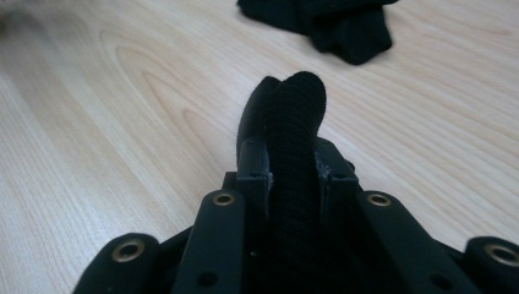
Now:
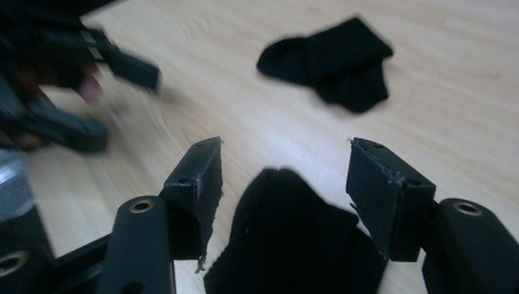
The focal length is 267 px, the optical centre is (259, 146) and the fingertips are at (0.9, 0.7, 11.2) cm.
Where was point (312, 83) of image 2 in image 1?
[304, 27]
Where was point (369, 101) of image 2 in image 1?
[369, 50]
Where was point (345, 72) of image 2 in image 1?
[344, 15]
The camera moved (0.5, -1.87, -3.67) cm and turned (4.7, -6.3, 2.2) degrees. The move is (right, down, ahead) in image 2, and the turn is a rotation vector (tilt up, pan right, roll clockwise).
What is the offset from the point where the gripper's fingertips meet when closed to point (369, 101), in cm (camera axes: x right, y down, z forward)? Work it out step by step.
In image 1: (369, 50)
Lens distortion: small
Corrected for the turn = (369, 50) rotated by (-4.7, 6.3, -2.2) degrees = (398, 65)
Parallax in y = 65 - 101 = -36 px
Pixels from centre = 65 - 146 = -81 px
Depth = (focal length × move down - pixels from centre × move ahead) / parallax = (267 × (-1.87) - (-81) × (-3.67)) / (-36) = (-499.29 - 297.27) / (-36) = -796.56 / (-36) = 22.1 cm
Right of the camera = (x - centre x) × depth / focal length = (369 - 259) × 22.1 / 267 = 9.1 cm
Down from the camera = (y - centre y) × depth / focal length = (101 - 146) × 22.1 / 267 = -3.7 cm
Offset = (right, down, depth) - fingertips = (9.1, -3.7, 22.1) - (0.9, 0.7, 11.2) = (8.2, -4.4, 10.9) cm
Would closing now pinch that exact spot? no
